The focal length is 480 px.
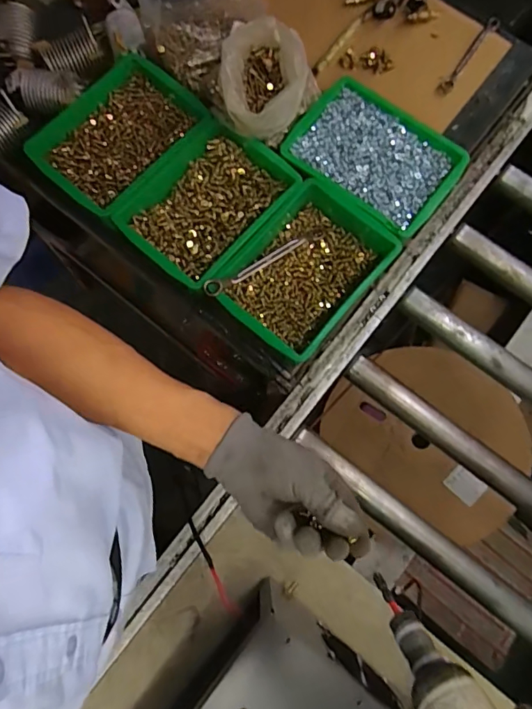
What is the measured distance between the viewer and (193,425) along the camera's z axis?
40.5 cm

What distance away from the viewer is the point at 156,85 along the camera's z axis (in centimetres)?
77.5

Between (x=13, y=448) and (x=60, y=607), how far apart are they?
119mm

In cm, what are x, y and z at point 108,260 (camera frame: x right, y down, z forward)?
(-38.1, -22.9, 115.4)

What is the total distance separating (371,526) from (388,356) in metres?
0.34

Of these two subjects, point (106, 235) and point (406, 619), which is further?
point (106, 235)

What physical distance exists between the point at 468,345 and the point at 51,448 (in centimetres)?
67.2

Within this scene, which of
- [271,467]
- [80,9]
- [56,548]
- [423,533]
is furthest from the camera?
[80,9]

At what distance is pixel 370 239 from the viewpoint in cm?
76.1

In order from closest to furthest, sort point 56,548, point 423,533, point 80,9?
point 56,548 < point 423,533 < point 80,9

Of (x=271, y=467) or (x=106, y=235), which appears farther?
(x=106, y=235)

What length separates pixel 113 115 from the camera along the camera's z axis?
0.77m

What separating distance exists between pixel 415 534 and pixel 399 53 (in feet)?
2.70

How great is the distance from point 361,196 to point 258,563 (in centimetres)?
56.7

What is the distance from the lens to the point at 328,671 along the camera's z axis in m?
0.48

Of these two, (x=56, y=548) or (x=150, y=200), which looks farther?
(x=150, y=200)

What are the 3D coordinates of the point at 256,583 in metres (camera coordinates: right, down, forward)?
(-0.013, 0.318, 0.661)

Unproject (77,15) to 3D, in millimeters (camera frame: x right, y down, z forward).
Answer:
(-333, -600, 842)

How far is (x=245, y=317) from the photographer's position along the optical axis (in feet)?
2.21

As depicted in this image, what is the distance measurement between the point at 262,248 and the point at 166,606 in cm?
53.2

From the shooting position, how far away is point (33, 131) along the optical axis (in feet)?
2.46

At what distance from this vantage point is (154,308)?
1.17 meters

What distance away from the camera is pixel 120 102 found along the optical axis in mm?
779
